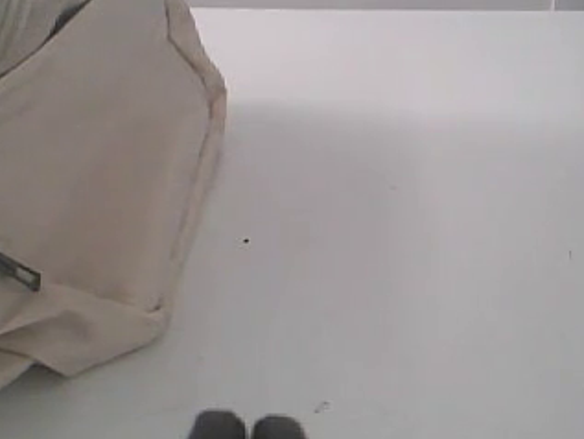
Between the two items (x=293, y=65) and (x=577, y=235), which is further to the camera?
(x=293, y=65)

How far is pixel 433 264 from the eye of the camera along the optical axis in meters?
0.428

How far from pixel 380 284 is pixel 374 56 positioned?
0.267 meters

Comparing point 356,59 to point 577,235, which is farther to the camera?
point 356,59

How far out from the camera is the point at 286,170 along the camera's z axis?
0.508m

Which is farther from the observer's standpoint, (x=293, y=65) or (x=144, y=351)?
(x=293, y=65)

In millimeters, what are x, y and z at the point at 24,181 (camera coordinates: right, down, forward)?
(-98, -14, 329)

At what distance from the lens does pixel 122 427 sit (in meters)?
0.342

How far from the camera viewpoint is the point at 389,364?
36.9cm

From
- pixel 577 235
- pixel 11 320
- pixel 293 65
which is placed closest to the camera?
pixel 11 320

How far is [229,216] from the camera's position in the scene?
1.538 feet

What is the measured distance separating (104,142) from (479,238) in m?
0.188

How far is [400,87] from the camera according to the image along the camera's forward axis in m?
0.594

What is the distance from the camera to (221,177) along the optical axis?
50.3 cm

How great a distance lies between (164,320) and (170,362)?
0.023 meters

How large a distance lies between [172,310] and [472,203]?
169 mm

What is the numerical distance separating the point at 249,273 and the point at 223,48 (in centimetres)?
28.5

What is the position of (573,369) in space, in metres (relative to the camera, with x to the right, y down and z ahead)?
(0.110, 0.059, 0.363)

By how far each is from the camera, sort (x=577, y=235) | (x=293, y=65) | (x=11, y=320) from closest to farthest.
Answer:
(x=11, y=320) → (x=577, y=235) → (x=293, y=65)

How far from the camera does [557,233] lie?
44.7cm

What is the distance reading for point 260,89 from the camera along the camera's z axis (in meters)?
0.603

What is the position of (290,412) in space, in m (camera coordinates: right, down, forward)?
(-0.001, 0.074, 0.346)

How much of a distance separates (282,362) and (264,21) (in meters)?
0.400
